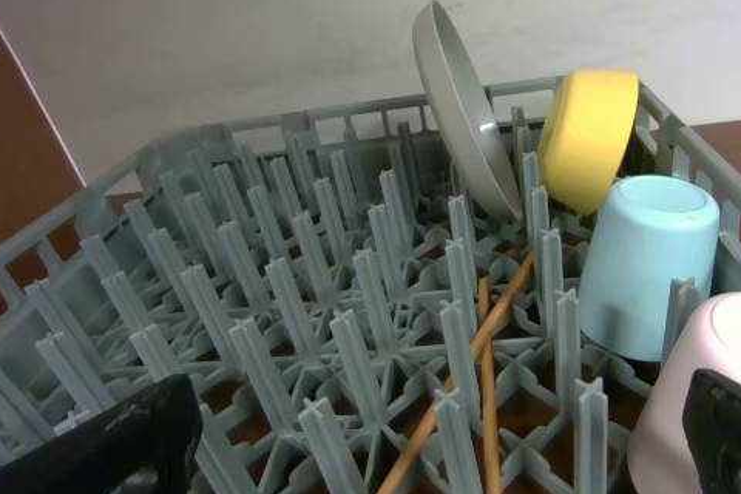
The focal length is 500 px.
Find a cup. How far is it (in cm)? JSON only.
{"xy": [655, 236], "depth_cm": 24.9}
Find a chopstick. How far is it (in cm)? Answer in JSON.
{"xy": [483, 337], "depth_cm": 29.7}
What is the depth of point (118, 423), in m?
0.07
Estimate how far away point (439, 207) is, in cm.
47.9
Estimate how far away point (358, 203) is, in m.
0.51
